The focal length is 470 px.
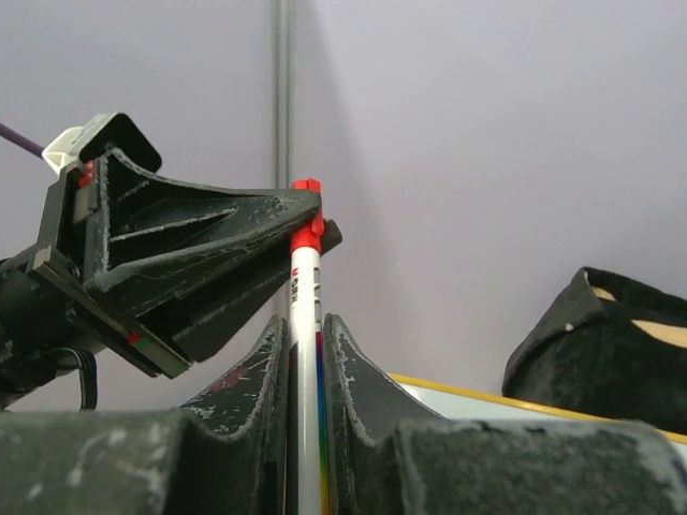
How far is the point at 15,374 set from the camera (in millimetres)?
191

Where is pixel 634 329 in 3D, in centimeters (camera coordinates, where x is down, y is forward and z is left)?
(8.3, 54.1, -33.3)

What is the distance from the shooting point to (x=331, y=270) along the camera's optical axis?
3.009ft

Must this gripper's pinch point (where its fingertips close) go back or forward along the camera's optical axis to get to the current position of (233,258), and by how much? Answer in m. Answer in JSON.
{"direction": "forward", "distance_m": 0.020}

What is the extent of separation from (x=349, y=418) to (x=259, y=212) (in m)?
0.12

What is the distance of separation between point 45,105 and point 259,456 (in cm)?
66.5

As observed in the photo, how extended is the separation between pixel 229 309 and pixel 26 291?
0.08m

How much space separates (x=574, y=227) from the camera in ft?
2.21

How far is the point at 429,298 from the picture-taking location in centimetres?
81.2

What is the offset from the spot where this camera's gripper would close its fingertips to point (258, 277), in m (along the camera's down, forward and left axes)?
(-0.014, 0.033, 0.023)

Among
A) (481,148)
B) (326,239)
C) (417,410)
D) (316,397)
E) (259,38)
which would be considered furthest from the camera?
(259,38)

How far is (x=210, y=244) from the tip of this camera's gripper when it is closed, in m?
0.05

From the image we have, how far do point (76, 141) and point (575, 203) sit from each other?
635 mm

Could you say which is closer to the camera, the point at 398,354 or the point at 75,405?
the point at 75,405

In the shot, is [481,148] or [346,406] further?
[481,148]

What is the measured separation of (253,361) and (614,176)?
2.208ft

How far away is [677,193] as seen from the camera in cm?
60.4

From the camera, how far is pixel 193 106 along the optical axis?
751 millimetres

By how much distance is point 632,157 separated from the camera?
62.4 centimetres

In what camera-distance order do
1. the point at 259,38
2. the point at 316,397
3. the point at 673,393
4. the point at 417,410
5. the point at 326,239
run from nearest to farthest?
1. the point at 417,410
2. the point at 316,397
3. the point at 326,239
4. the point at 673,393
5. the point at 259,38

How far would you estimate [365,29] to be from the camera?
797 mm

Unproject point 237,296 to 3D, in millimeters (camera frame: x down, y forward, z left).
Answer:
(16, 183, 42)

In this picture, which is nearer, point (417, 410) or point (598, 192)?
point (417, 410)

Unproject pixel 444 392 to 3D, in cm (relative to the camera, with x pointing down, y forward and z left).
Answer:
(11.6, 40.4, -8.7)

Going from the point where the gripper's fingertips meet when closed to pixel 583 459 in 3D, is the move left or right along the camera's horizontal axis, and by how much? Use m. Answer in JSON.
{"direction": "right", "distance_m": 0.027}

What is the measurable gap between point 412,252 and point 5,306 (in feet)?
2.24

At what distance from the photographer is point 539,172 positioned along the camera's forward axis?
68.7cm
